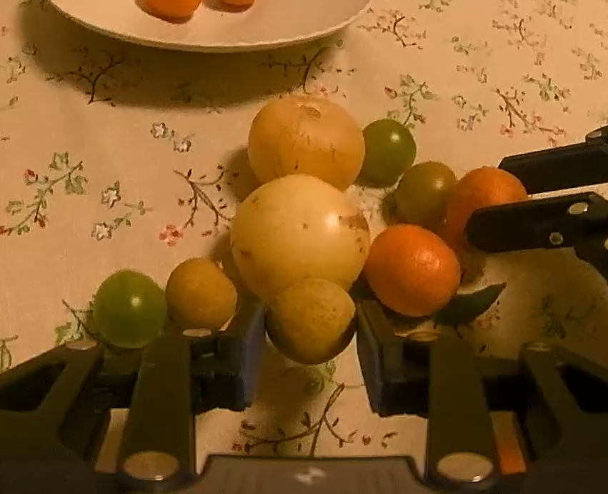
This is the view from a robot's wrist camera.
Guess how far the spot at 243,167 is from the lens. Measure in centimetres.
24.7 centimetres

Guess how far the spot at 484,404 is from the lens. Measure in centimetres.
8.0 centimetres

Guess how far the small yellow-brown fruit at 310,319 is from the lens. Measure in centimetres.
15.4 centimetres

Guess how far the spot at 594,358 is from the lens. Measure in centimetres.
21.1 centimetres

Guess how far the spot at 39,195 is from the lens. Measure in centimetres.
21.3 centimetres

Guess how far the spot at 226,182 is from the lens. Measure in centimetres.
23.9 centimetres

